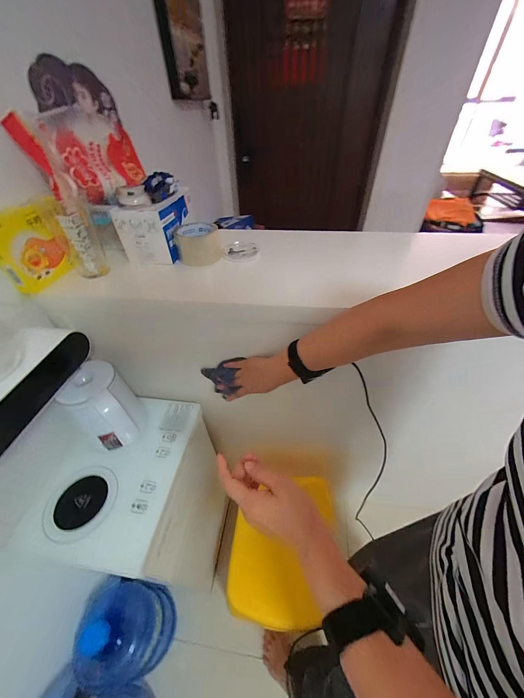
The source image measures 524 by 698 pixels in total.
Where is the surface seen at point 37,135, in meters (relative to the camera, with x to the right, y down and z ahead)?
(-0.400, -0.381, 0.457)

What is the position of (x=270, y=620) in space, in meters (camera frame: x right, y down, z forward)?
(0.022, 0.677, 0.638)

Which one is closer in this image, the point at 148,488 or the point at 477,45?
the point at 148,488

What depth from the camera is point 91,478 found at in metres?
0.51

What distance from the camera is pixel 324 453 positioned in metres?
0.79

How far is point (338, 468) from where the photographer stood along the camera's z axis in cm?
78.0

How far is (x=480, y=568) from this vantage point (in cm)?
23.3

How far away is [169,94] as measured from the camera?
114.3 centimetres

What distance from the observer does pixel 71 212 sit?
495mm

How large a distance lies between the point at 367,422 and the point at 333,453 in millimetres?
141

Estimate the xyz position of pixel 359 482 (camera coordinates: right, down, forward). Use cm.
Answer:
(29.2, 40.2, 76.9)

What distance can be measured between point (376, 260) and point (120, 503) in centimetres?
80.5

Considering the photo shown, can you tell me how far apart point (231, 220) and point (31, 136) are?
114.0 cm

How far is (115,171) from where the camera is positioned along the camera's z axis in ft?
1.89

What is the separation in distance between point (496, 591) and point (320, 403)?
579mm

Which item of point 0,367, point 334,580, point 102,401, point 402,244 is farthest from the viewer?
point 402,244

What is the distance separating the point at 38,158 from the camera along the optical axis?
18.36 inches

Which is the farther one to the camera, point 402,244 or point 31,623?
point 31,623

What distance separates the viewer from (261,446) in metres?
0.79

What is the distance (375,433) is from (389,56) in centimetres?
153.4

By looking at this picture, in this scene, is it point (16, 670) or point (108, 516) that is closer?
point (108, 516)

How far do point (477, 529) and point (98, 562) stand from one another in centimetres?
52.8

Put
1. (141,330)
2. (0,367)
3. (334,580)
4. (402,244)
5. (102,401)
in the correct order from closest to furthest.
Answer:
(334,580) → (0,367) → (102,401) → (141,330) → (402,244)
